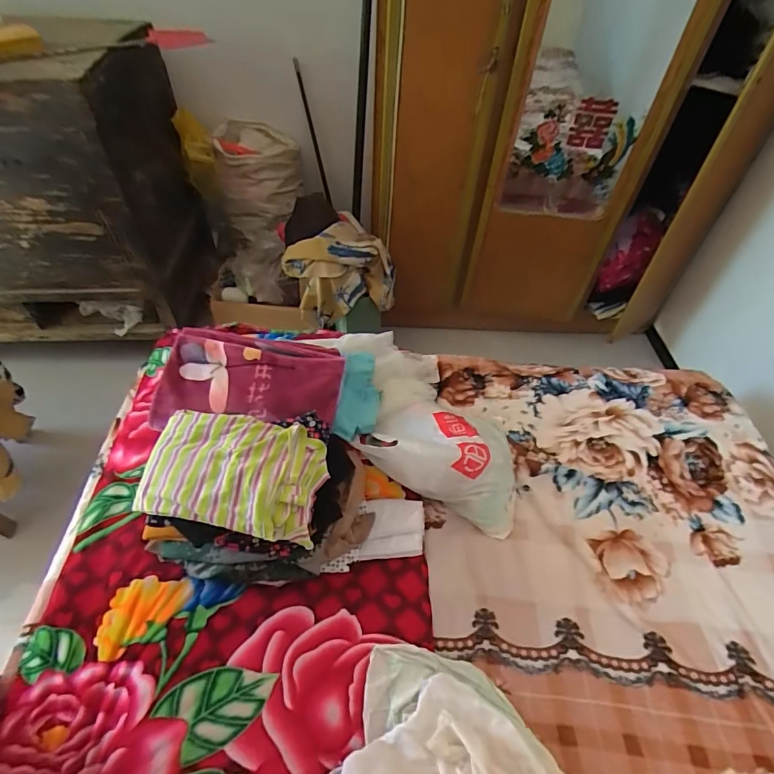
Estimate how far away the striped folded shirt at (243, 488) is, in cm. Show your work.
Edge pixels: (151, 450), (321, 487)
Physical span ≈ 26.4 cm
Span in pixels = sqrt((321 - 151)^2 + (487 - 450)^2) = 174 px
Focal length ≈ 460 px
Depth = focal length * physical span / span in pixels = 460 * 26.4 / 174 = 69.8 cm
